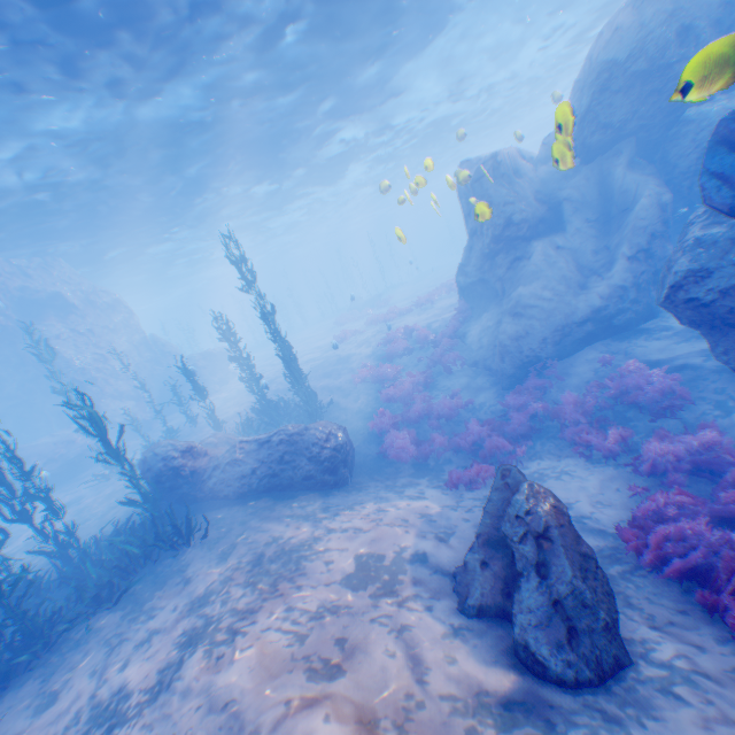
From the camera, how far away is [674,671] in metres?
3.96

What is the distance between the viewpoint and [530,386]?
41.2 ft

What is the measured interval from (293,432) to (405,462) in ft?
12.8

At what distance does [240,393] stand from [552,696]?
76.0 ft

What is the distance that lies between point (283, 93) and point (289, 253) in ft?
199

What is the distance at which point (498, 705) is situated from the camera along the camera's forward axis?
3.66 metres

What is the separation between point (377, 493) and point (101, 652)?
6.30 m

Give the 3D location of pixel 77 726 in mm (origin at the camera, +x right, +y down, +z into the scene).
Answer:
(-4112, 5089, 5211)

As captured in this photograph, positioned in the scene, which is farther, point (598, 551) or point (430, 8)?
point (430, 8)

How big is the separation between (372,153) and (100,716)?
35173 millimetres

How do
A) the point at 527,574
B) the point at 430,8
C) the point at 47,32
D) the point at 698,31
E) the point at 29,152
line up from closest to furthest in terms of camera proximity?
the point at 527,574 < the point at 47,32 < the point at 698,31 < the point at 29,152 < the point at 430,8

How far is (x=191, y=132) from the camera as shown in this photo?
16.6 meters

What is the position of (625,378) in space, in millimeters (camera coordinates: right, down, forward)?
(7114, 301, 10141)

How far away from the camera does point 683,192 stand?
39.7ft

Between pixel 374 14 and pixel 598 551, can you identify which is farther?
pixel 374 14

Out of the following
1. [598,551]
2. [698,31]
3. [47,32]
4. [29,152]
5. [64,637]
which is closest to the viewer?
[598,551]

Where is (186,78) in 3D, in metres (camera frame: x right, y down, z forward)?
(-6.46, -10.32, 13.12)

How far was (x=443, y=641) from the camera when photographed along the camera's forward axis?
468 cm

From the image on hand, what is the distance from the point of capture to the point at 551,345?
41.4 feet

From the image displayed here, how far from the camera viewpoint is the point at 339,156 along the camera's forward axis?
1124 inches

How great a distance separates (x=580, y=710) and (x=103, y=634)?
26.2 ft

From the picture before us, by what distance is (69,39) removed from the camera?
9.82m
